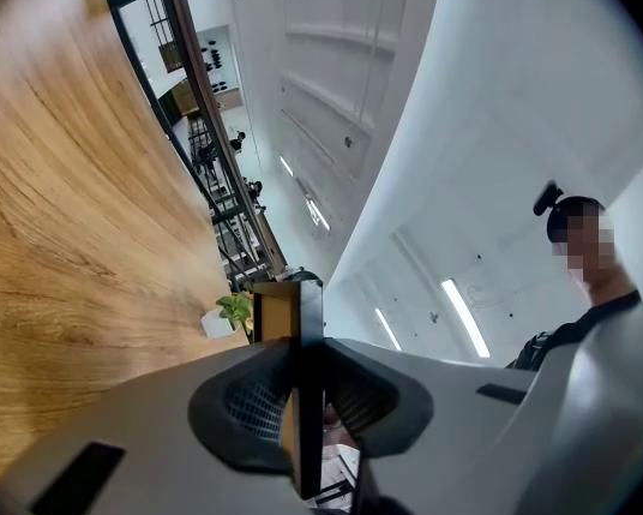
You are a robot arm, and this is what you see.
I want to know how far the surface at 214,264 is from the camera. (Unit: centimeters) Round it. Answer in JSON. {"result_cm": 62}
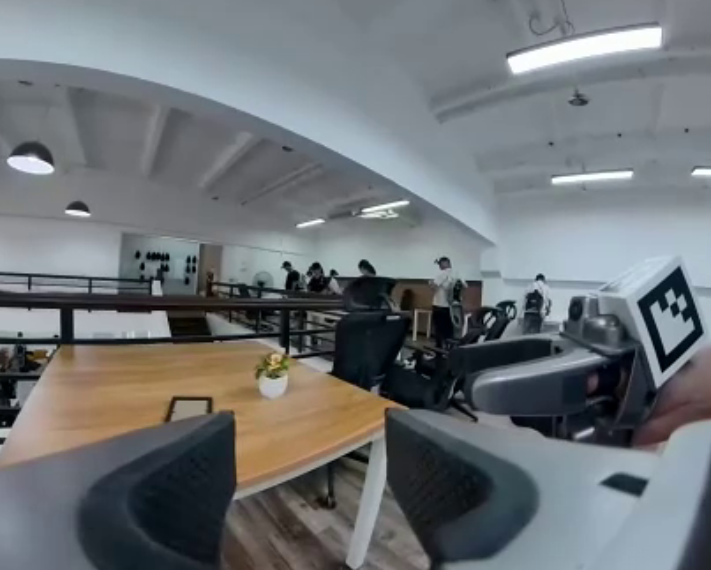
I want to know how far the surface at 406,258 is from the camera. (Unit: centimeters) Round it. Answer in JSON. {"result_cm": 614}
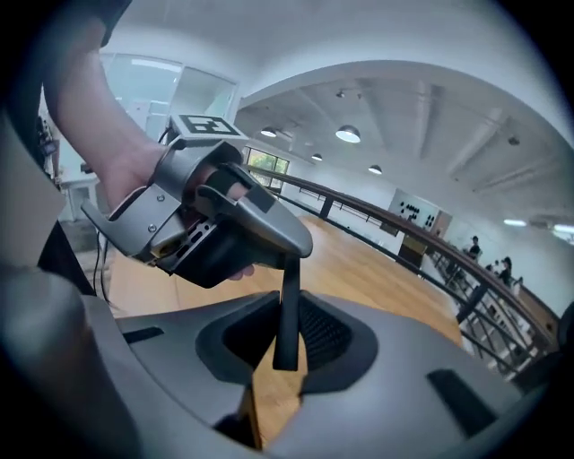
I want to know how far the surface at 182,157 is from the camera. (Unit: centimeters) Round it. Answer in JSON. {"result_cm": 9}
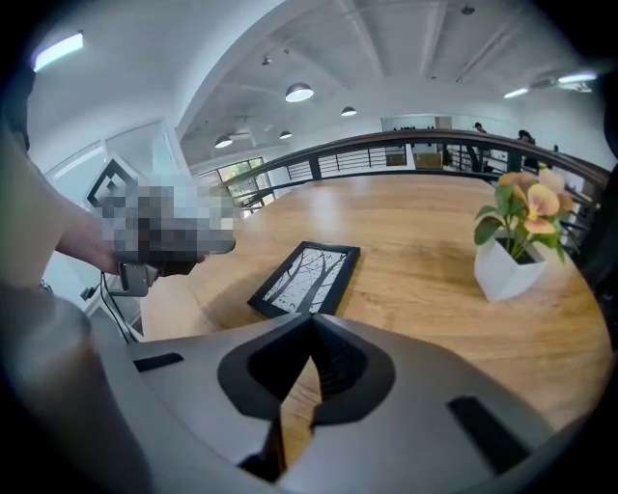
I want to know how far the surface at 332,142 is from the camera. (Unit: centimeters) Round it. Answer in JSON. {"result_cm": 82}
